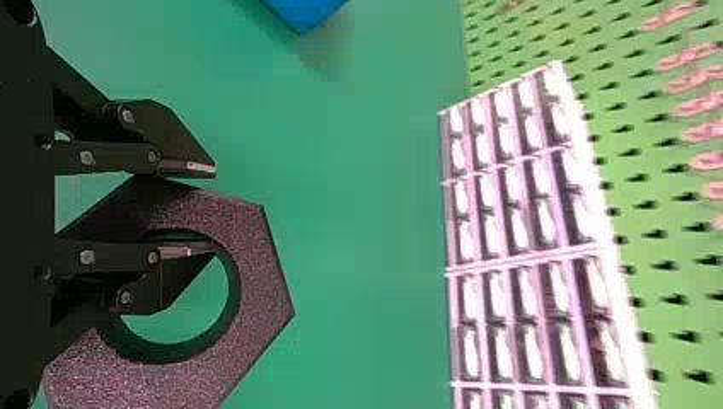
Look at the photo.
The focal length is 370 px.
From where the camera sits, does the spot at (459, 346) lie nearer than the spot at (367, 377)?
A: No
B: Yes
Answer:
A
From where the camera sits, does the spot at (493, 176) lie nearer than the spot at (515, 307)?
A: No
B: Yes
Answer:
A
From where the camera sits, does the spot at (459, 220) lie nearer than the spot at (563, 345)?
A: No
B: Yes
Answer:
A
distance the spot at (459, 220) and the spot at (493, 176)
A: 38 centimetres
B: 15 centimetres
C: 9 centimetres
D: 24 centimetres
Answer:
C
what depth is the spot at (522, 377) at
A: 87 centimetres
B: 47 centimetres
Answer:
B
